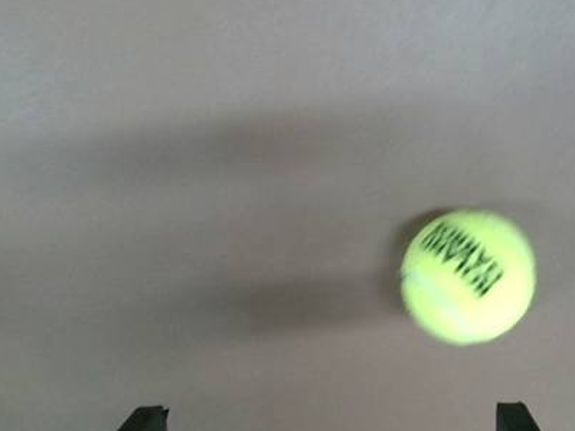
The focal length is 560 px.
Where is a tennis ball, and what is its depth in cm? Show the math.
Pixel: (470, 260)
Endpoints: (401, 278), (535, 278)
Size in pixels = 535 − 401 = 134 px
Physical size ≈ 6.6 cm
Distance from the camera = focal length × physical size / size in pixels = 560 × 6.6 / 134 = 27.6 cm
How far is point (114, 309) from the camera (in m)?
0.329
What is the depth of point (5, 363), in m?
0.338
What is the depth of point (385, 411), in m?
0.346
